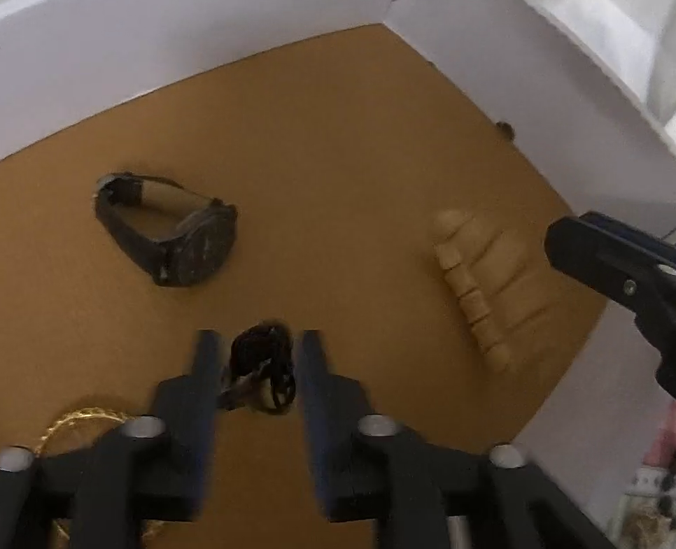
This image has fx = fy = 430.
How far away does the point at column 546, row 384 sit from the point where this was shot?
226 mm

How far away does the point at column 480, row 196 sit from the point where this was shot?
267 mm

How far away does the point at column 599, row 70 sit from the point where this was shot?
217 mm

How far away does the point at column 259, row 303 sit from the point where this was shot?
200 mm

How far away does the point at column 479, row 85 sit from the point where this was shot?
297 mm

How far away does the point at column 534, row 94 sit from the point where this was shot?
266 mm

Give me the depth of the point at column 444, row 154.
274 mm

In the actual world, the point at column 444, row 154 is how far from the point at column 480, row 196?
37 mm

